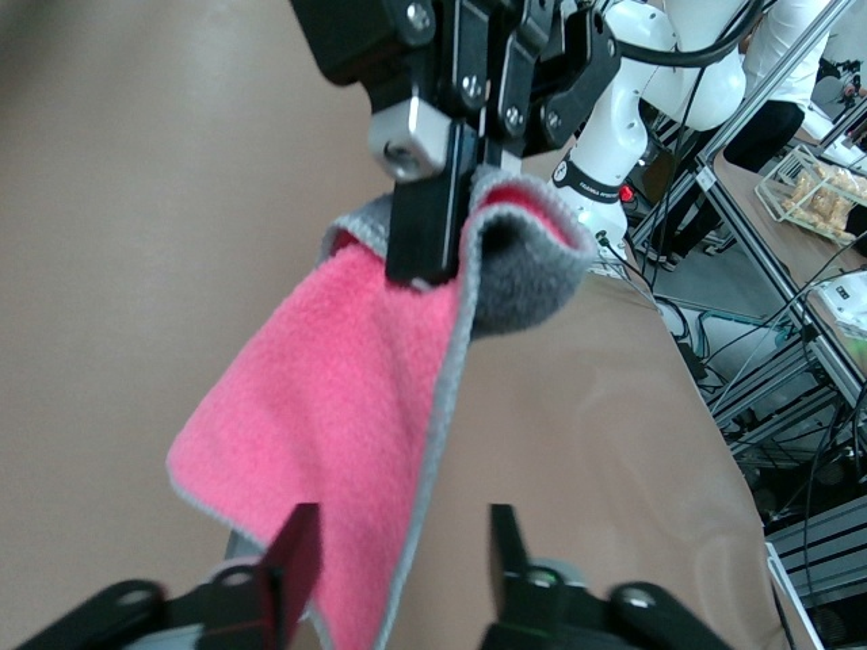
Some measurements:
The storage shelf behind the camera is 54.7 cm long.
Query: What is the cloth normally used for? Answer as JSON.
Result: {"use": "wiping and drying surfaces"}
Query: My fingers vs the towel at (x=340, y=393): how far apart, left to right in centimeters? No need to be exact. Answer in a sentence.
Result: Measured left/right from the fingertips, the towel at (x=340, y=393) sits 2 centimeters to the left.
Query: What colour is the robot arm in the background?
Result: The robot arm in the background is white.
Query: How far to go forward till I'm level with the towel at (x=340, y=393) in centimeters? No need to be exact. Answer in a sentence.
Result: The approach depth from the fingertips to the towel at (x=340, y=393) is about 2 centimeters.
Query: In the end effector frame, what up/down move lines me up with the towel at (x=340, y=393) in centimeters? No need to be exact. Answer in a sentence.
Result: Looking through the wrist camera, the vertical separation between the gripper's forward line and the towel at (x=340, y=393) is 4 centimeters up.
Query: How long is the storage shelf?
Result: 54.7 cm
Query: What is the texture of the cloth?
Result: soft and fuzzy
